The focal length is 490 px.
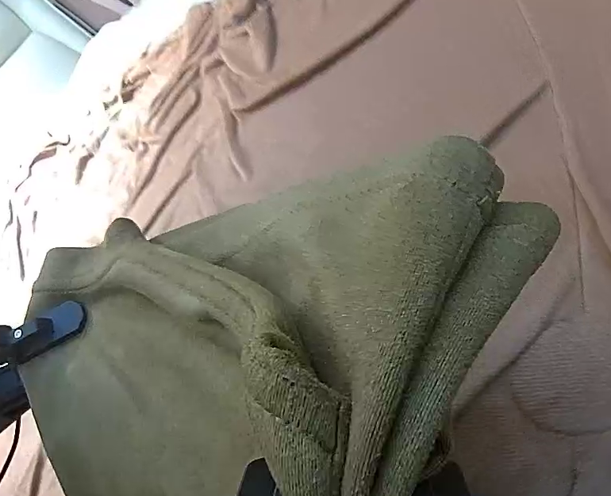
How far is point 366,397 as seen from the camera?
0.293 feet

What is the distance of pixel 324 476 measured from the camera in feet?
0.273

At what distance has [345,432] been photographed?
0.089 m

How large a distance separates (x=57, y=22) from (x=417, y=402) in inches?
72.25

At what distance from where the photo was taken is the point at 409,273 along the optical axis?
10.0 centimetres

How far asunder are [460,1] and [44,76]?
1663 mm

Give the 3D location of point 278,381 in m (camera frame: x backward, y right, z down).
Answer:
(-0.093, -0.005, 0.025)

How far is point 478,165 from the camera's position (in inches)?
4.46

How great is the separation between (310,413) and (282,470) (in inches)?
0.46

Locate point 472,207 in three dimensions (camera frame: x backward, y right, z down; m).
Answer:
(-0.108, 0.037, -0.010)

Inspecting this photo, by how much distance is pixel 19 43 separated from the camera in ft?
4.811

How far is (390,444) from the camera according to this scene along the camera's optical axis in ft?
0.279

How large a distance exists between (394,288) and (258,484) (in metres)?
0.048

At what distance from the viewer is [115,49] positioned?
0.996 metres

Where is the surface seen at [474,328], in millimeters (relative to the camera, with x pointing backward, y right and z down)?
(-95, 34, 16)

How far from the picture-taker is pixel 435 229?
0.104 m

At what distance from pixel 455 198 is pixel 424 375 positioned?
0.133 ft
